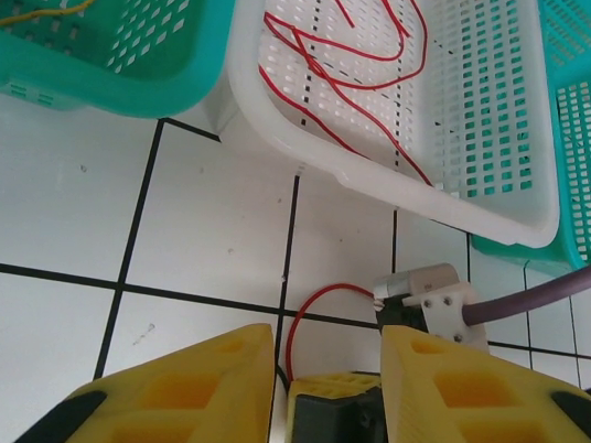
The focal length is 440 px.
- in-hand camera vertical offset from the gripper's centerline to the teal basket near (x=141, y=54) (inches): 1.5 up
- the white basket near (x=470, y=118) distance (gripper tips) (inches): 12.8
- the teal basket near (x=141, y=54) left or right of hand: left
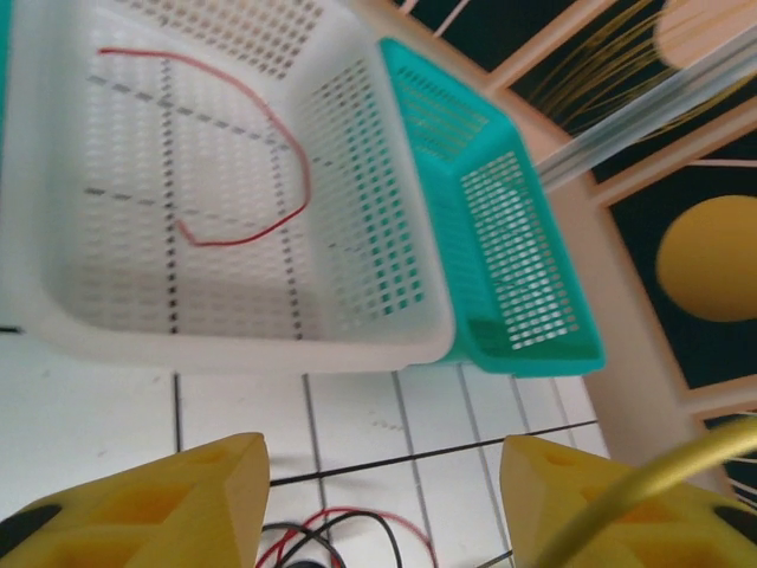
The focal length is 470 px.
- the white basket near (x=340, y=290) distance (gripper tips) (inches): 12.0
